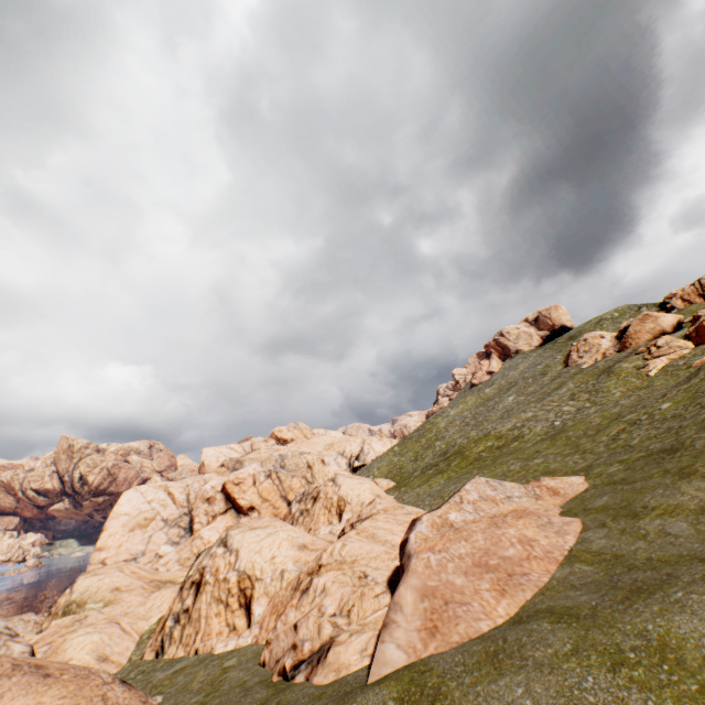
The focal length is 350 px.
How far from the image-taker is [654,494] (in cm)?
1227

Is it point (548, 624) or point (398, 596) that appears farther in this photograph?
point (398, 596)

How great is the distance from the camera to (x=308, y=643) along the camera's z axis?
37.0 ft

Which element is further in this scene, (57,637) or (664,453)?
(57,637)

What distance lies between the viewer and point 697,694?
4.13 m

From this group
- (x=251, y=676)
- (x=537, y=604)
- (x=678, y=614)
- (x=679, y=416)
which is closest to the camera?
(x=678, y=614)

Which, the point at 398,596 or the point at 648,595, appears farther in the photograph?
the point at 398,596

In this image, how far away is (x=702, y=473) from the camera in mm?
12156

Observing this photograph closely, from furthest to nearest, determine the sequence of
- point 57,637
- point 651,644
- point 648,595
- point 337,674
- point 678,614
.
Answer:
point 57,637 > point 337,674 > point 648,595 > point 678,614 > point 651,644

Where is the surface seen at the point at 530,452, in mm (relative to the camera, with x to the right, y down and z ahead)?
(16465, 9227, 32625)

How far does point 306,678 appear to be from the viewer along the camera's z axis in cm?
1018

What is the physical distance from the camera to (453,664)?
6.16 metres

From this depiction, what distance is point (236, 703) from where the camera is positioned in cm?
1077

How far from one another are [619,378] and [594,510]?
146 feet

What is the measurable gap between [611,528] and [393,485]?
52.3 meters

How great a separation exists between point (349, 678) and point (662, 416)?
1034 inches

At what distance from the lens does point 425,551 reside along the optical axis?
1159 cm

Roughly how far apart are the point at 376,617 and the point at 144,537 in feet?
271

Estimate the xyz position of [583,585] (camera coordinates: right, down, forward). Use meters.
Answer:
(5.54, 5.60, 8.47)

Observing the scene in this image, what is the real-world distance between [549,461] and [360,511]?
1557 cm

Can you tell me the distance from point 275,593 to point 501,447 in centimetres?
3583

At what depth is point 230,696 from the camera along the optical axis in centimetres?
1180

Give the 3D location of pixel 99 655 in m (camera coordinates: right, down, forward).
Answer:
(-15.92, 19.12, 22.20)
